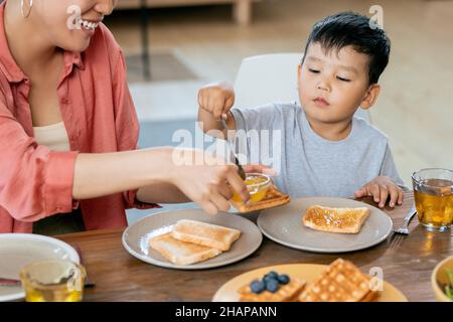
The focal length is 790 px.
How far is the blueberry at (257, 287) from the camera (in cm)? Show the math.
Edges: (249, 286), (265, 286)
Physical size: about 2.7 cm
Size in the image = 265 - 249 = 16 px
Distance from the camera = focal length * physical size / size in the image = 790 * 2.7 / 16 = 133.3 cm
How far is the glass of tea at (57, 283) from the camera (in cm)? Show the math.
Edges: (20, 278), (85, 278)
Physical size: about 10.5 cm
Size in the image = 85 - 20 = 65 px
Distance from the camera = focal length * physical size / size in the image = 790 * 10.5 / 65 = 127.6 cm
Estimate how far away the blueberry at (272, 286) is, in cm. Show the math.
Edges: (265, 285), (279, 285)
Physical size: about 2.3 cm
Size in the image = 279 - 265 = 14 px
Distance from the camera = focal length * physical size / size in the image = 790 * 2.3 / 14 = 129.8 cm
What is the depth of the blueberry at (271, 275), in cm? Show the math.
Edges: (264, 274), (278, 276)
Physical size: about 2.3 cm
Size in the image = sqrt((278 - 264)^2 + (276 - 274)^2) = 14 px
Distance from the camera = focal length * physical size / size in the image = 790 * 2.3 / 14 = 129.8 cm
